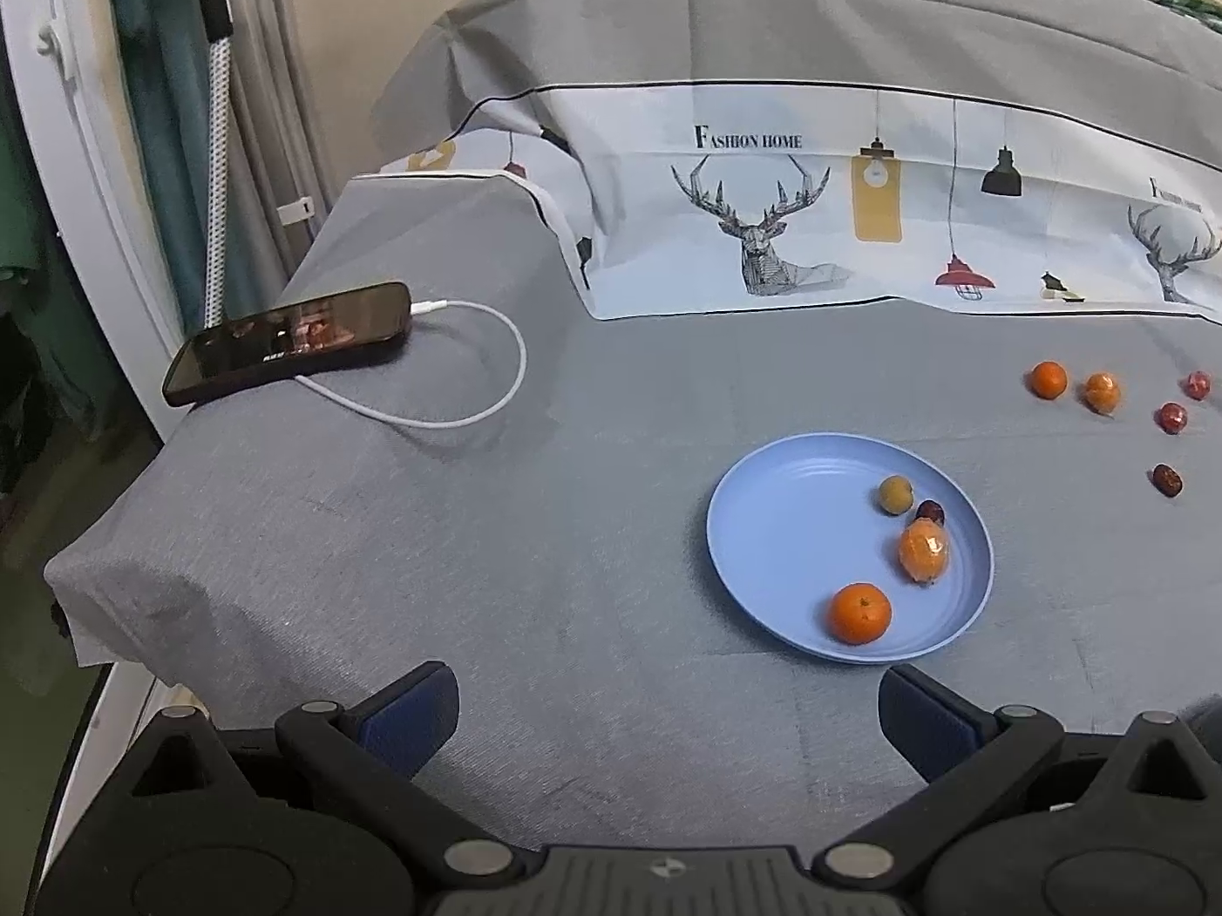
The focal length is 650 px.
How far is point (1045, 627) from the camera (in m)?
0.383
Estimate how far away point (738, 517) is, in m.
0.446
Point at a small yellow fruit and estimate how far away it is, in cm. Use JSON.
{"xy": [892, 494], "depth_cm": 45.2}
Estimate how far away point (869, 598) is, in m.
0.373
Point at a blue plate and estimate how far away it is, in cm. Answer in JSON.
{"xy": [796, 525], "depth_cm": 44.7}
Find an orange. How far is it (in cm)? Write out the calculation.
Location: (858, 613)
Endpoints: (827, 614), (892, 614)
Size in pixels = 892 − 827 = 65 px
Actual size ≈ 4.0 cm
Depth = focal length × actual size / size in pixels = 650 × 4.0 / 65 = 40.0 cm
